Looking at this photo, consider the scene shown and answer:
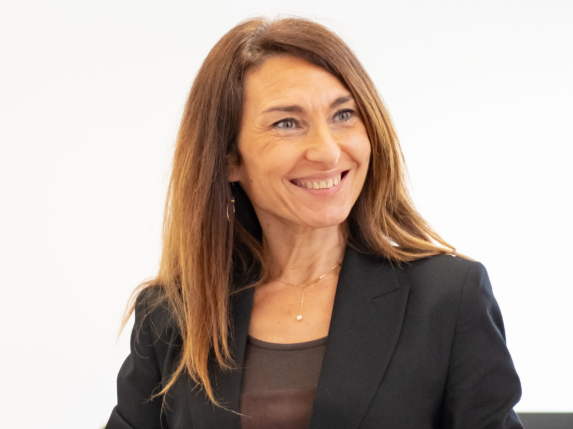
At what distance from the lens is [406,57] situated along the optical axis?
4185 mm

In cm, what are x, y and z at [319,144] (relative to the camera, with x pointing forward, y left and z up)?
(182, -5, 11)

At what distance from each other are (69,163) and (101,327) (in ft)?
1.83

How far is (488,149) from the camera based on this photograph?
4.23 metres

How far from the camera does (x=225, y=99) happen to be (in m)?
1.91

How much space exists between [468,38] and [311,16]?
59cm

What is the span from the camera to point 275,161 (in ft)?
6.04

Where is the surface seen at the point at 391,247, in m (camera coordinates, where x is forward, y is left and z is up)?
(1.90, -0.16, -0.05)

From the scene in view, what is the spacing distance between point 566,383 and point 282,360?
264 cm

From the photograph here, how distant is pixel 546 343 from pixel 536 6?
1.19 metres

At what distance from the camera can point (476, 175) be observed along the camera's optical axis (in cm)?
423

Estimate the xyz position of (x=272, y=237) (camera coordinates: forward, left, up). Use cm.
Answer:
(199, 2, -4)

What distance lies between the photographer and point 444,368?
5.75ft

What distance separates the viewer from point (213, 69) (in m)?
1.93

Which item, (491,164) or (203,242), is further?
(491,164)

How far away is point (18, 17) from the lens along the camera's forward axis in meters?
3.96

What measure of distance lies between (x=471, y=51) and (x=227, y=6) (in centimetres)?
87

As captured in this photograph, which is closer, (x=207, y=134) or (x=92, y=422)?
(x=207, y=134)

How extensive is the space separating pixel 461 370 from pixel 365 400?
147 millimetres

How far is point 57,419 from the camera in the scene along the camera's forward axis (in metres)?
3.92

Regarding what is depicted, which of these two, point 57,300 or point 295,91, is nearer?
point 295,91
